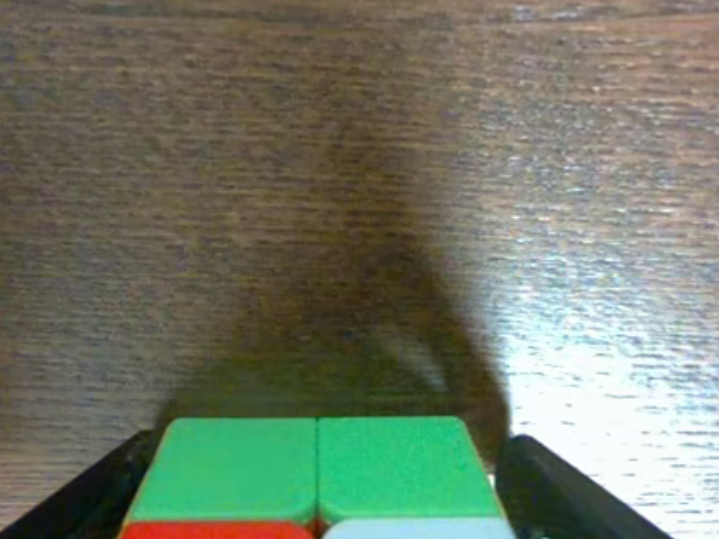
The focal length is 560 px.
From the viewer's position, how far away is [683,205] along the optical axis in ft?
0.29

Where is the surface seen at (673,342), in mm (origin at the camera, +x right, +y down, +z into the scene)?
(53, 12, 97)

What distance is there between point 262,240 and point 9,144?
3.9cm

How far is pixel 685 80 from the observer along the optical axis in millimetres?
84

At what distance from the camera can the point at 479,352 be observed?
0.10 meters

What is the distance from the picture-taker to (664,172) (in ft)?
0.29

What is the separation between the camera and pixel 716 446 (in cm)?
10.4

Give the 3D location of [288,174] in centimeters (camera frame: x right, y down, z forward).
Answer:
(-1.1, -1.4, 8.4)

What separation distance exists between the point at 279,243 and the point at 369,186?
1.6cm

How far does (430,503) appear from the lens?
7.3cm

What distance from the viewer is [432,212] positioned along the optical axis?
0.09 m

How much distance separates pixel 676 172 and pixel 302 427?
0.231ft

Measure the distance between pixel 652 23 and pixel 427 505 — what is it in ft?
0.24

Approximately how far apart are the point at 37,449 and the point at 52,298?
2.8cm

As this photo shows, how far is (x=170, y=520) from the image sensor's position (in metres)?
0.07

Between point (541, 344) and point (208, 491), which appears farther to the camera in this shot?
point (541, 344)

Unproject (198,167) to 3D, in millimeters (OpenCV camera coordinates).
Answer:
(-24, -15, 82)

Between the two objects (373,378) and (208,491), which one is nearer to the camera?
(208,491)

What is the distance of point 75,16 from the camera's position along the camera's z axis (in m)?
0.07
